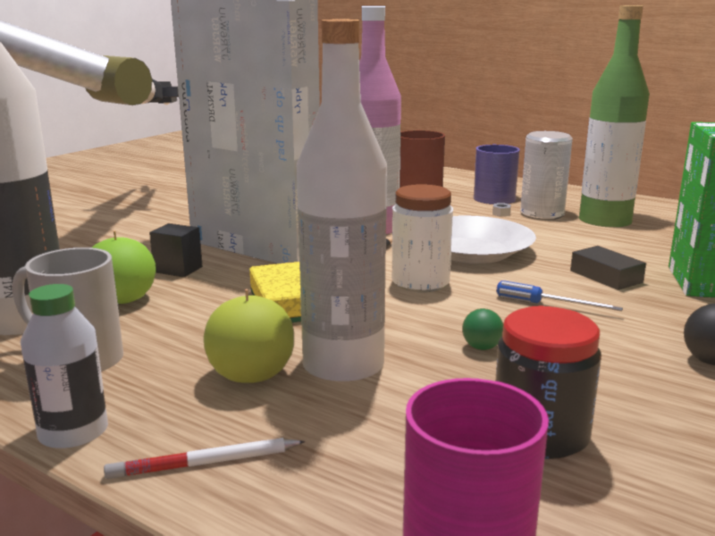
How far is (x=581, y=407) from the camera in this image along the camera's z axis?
1.737 feet

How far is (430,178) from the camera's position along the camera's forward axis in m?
1.229

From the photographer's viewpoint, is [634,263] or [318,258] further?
[634,263]

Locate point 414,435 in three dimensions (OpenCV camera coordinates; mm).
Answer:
(31, 90, 401)

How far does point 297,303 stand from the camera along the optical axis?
0.761 metres

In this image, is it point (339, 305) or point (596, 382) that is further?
point (339, 305)

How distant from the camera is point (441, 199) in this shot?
80.7cm

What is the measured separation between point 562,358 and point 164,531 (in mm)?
289

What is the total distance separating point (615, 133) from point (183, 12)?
59.2cm

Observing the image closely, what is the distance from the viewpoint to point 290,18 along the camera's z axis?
0.812 meters

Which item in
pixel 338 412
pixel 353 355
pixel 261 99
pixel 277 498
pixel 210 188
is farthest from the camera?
pixel 210 188

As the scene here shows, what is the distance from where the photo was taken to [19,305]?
0.699 metres

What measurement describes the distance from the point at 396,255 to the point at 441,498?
46.5 cm

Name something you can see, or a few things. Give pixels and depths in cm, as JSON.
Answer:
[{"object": "bottle", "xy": [63, 370], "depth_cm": 53.9}, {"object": "jar", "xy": [554, 371], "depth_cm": 51.5}, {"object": "pen", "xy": [197, 457], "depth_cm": 53.5}, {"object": "can", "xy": [545, 175], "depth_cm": 107.5}]

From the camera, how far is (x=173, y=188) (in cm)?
127.6

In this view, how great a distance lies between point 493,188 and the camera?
117.2 cm

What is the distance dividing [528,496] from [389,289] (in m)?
0.466

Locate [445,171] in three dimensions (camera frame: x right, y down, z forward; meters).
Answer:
(0.166, -0.182, 1.396)
